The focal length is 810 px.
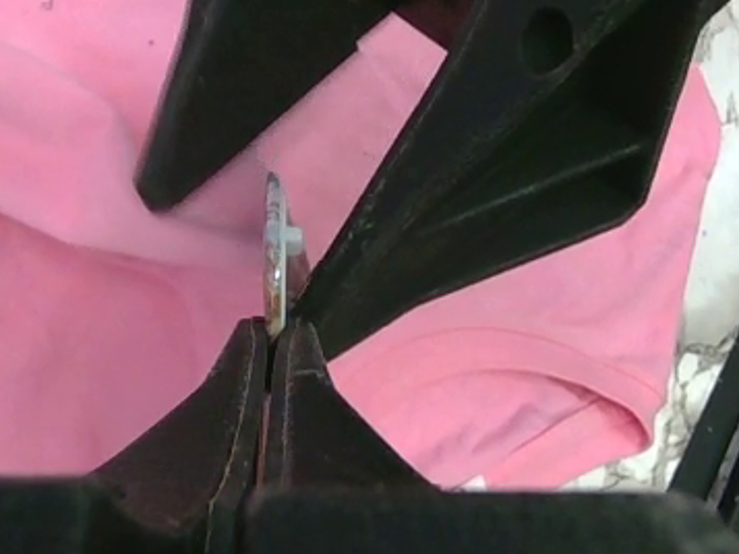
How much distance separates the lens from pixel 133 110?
28.1 centimetres

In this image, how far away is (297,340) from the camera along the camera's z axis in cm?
13.1

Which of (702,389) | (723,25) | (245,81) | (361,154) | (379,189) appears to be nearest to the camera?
(379,189)

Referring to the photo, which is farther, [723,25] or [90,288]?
[723,25]

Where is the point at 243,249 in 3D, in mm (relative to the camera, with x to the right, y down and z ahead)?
(-44, -10, 280)

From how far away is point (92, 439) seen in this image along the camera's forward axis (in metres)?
0.253

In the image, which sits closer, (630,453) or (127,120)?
(127,120)

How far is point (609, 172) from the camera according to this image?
0.166 meters

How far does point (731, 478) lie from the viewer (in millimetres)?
389

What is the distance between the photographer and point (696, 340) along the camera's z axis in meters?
0.392

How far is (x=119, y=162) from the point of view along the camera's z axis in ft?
0.845

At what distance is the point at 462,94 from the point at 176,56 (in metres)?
0.067

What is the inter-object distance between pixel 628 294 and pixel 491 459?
10.4 cm

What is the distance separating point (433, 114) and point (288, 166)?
0.593ft

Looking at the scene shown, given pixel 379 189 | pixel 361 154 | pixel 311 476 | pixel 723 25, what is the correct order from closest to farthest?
pixel 311 476, pixel 379 189, pixel 361 154, pixel 723 25

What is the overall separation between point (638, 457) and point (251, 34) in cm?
27.2

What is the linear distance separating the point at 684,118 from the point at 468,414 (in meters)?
0.197

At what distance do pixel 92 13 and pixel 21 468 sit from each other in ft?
0.521

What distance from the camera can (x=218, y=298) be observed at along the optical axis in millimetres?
282

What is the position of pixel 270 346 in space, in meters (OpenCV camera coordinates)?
(-0.016, 0.011, 0.129)

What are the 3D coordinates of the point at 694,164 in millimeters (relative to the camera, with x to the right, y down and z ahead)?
(156, -55, 400)

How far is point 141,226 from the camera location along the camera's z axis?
26.2 centimetres
